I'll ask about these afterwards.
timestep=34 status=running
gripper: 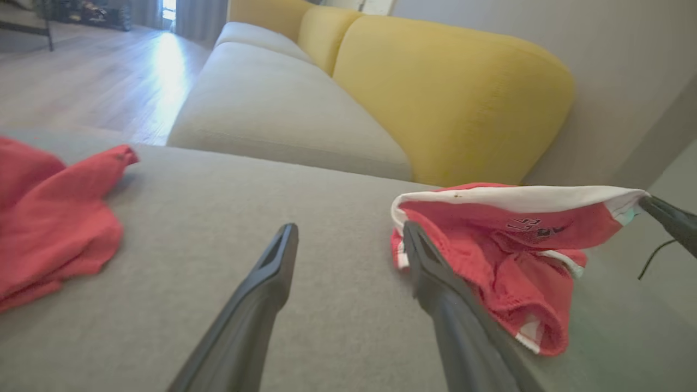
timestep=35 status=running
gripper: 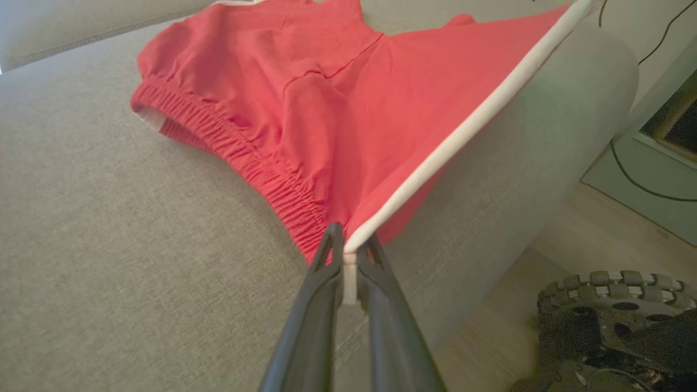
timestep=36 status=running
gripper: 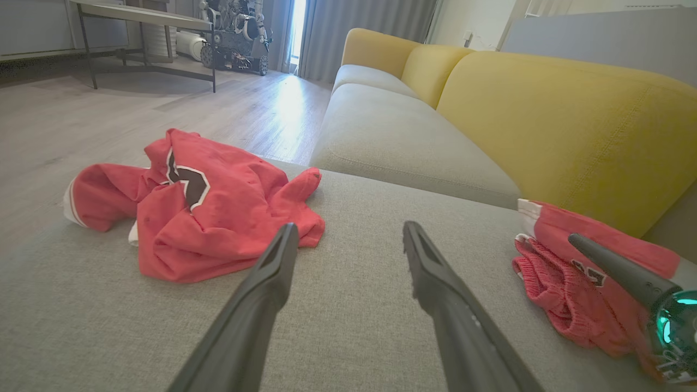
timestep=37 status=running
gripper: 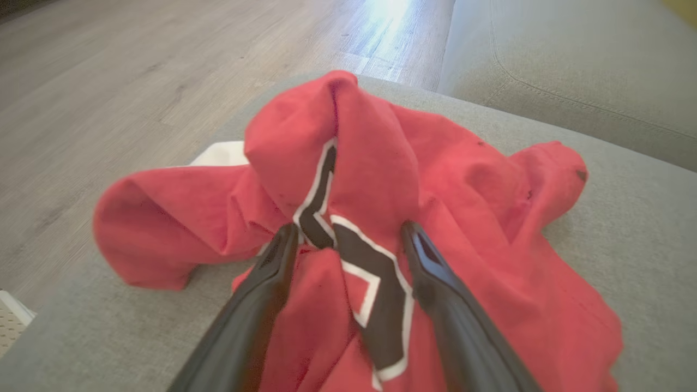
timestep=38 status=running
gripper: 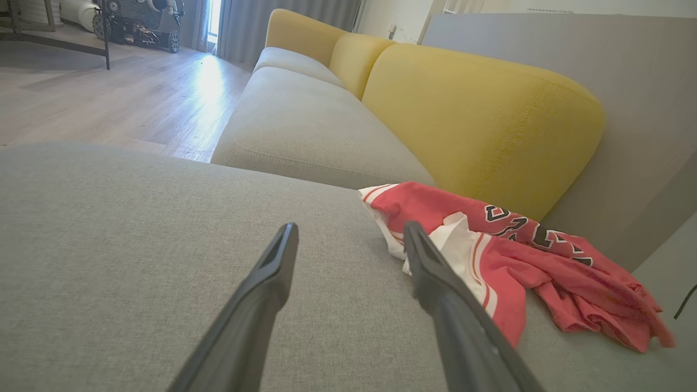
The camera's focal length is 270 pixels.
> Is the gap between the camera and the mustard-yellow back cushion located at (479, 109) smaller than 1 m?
Yes.
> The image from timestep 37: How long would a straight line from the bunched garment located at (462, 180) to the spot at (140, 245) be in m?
About 0.142 m.
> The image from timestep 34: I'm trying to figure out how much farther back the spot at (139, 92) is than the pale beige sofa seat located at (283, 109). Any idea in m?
About 0.722 m.
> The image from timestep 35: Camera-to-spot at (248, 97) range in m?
About 0.179 m.
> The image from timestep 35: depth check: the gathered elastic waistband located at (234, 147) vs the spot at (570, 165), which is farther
The spot at (570, 165).
